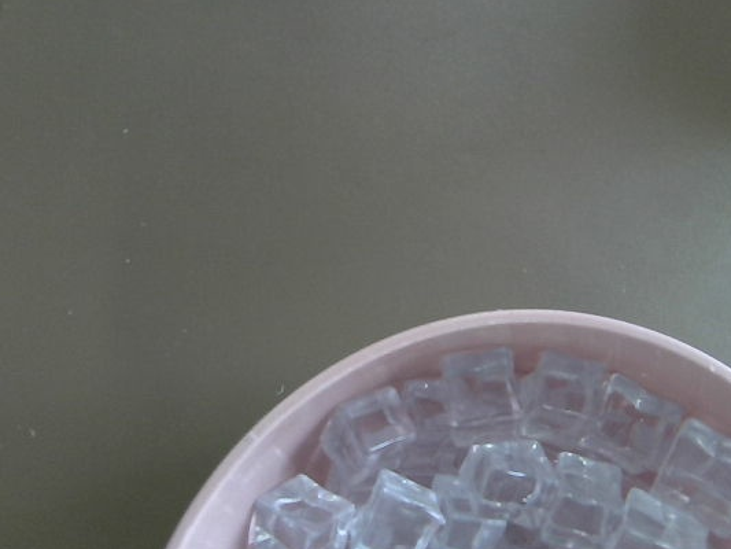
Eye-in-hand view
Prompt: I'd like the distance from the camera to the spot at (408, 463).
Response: 7.2 inches.

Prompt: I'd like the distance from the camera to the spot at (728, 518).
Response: 7.1 inches.

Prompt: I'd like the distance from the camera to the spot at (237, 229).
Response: 10.3 inches.

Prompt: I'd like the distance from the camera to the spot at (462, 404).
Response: 7.2 inches.

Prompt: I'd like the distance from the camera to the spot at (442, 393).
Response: 7.2 inches.

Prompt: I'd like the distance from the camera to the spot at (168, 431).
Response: 9.9 inches.

